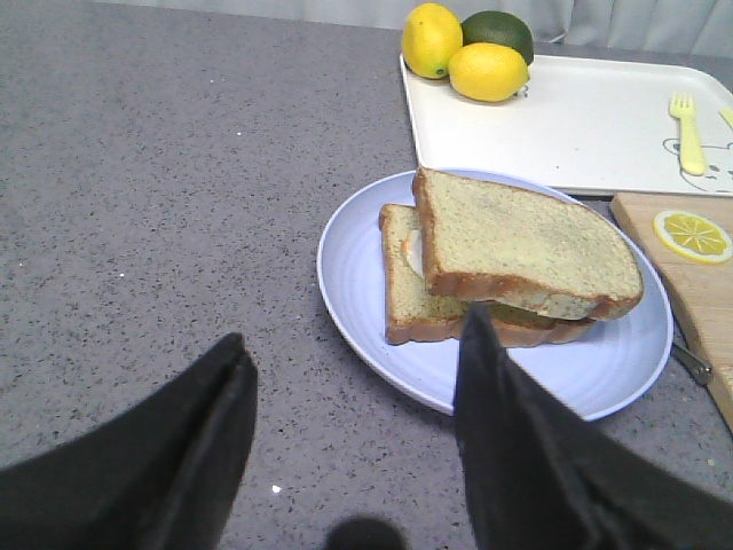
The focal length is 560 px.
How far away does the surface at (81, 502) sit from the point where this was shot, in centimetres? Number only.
6.2
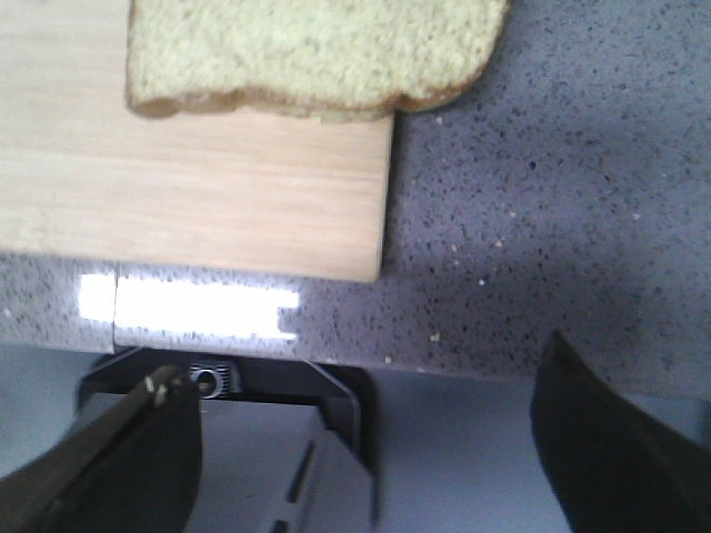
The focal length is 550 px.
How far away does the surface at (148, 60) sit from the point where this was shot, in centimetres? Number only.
20.6
